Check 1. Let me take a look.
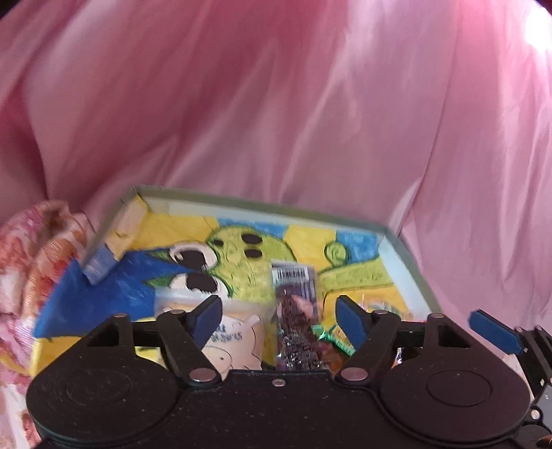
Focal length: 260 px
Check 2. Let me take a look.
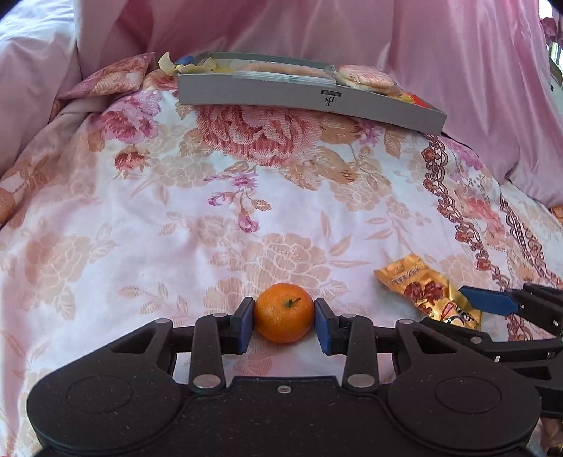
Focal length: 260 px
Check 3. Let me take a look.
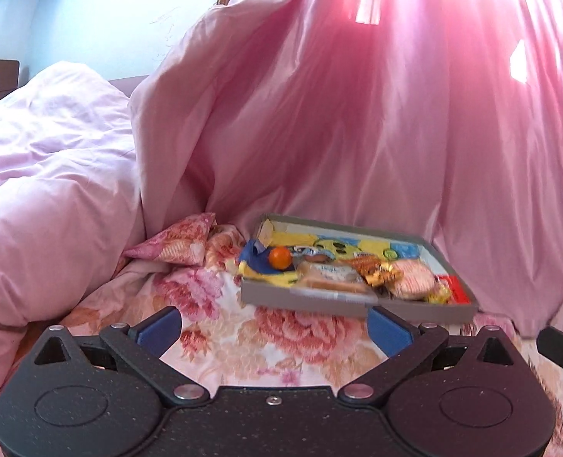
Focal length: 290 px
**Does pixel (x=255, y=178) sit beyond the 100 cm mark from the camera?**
No

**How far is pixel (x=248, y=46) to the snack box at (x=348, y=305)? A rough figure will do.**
45 cm

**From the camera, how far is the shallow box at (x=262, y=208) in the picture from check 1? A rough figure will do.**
30 cm

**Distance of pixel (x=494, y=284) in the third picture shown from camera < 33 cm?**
No

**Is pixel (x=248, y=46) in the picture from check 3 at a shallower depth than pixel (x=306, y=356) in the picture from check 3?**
No

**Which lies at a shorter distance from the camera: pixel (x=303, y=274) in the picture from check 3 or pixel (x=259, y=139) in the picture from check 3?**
Pixel (x=303, y=274) in the picture from check 3

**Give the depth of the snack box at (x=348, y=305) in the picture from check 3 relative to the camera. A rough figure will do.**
33 cm

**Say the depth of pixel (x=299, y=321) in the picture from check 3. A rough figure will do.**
36 cm

